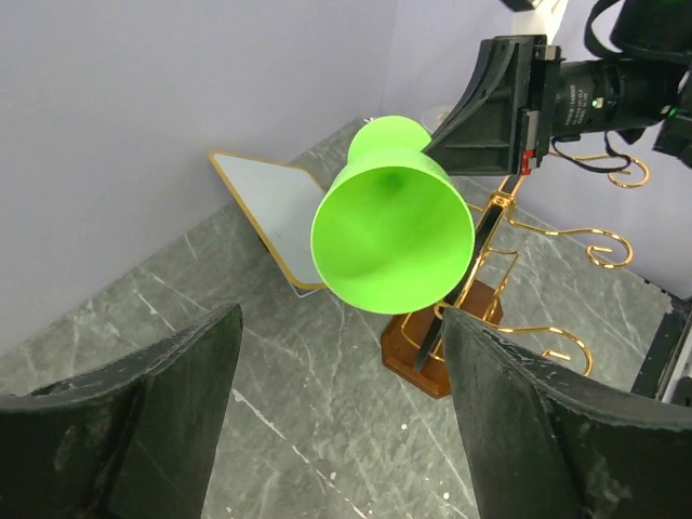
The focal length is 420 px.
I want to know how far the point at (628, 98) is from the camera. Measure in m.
0.32 m

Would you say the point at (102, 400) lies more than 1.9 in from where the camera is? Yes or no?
yes

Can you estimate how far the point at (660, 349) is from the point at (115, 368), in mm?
794 mm

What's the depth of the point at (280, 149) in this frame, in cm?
81 cm

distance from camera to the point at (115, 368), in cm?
9 cm

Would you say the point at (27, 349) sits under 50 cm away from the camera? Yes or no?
no

